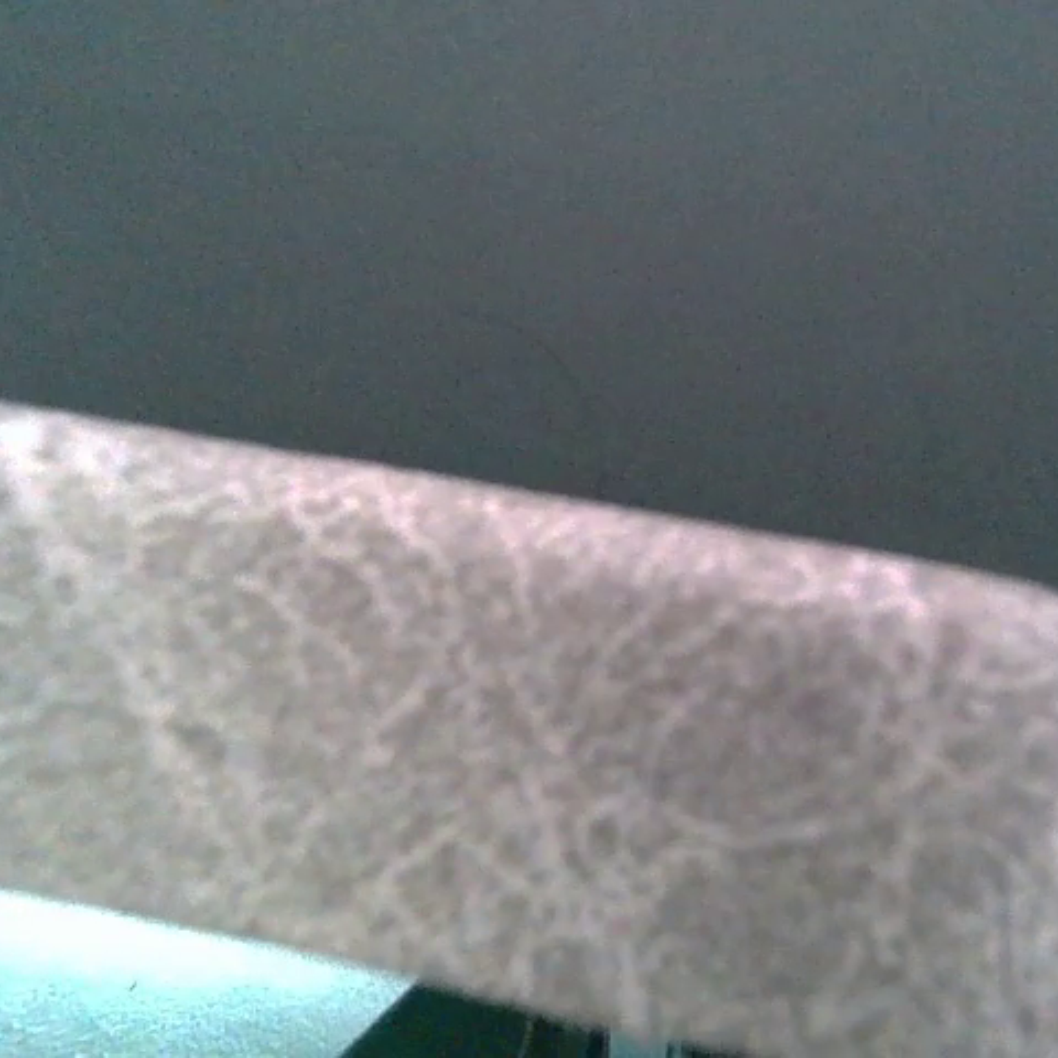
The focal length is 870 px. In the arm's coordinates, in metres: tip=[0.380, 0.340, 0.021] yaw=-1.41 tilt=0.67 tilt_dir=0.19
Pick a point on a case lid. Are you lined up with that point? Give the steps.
Case lid: at (545, 730)
Where the gripper would land if lowered vertically: (646, 832)
Gap right in the image ≈ -0.002 m
Gap up in the image ≈ 0.011 m
Image right, in the arm's axes = (cos(yaw), sin(yaw)) = (cos(-1.41), sin(-1.41)) = (0.160, -0.987)
Image up, in the arm's axes = (-sin(yaw), cos(yaw)) = (0.987, 0.160)
Move = gap right × image right + gap up × image up = -0.002 × (0.160, -0.987) + 0.011 × (0.987, 0.160) = (0.011, 0.004) m
New position = tip + move = (0.380, 0.340) + (0.011, 0.004) = (0.391, 0.344) m
Length of the move = √(0.011² + 0.004²) = 0.012 m
Lined up (within 0.02 m)? 0.012 < 0.02, so yes
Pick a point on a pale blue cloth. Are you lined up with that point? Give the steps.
Pale blue cloth: at (104, 979)
Where the gripper would land if lowered vertically: (646, 832)
Gap right in the image ≈ -0.066 m
Gap up in the image ≈ -0.019 m
Image right, in the arm's axes = (cos(yaw), sin(yaw)) = (cos(-1.41), sin(-1.41)) = (0.160, -0.987)
Image up, in the arm's axes = (-sin(yaw), cos(yaw)) = (0.987, 0.160)
Move = gap right × image right + gap up × image up = -0.066 × (0.160, -0.987) + (-0.019) × (0.987, 0.160) = (-0.029, 0.062) m
New position = tip + move = (0.380, 0.340) + (-0.029, 0.062) = (0.351, 0.402) m
Length of the move = √((-0.029)² + 0.062²) = 0.068 m
Lined up (within 0.02 m)? 0.068 ≥ 0.02, so no
